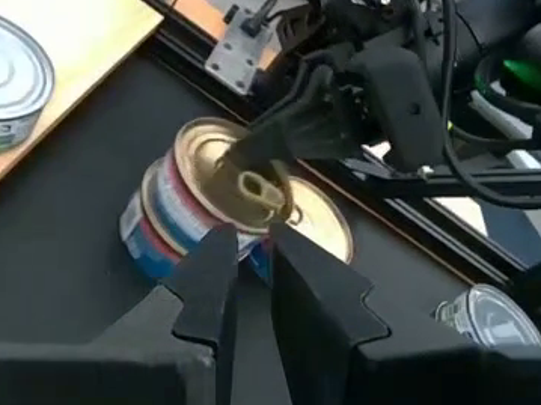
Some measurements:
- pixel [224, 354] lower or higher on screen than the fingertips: Lower.
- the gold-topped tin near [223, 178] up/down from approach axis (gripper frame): Down 0.05 m.
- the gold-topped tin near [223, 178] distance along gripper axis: 0.16 m.
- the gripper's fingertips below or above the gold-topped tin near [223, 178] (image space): Below.
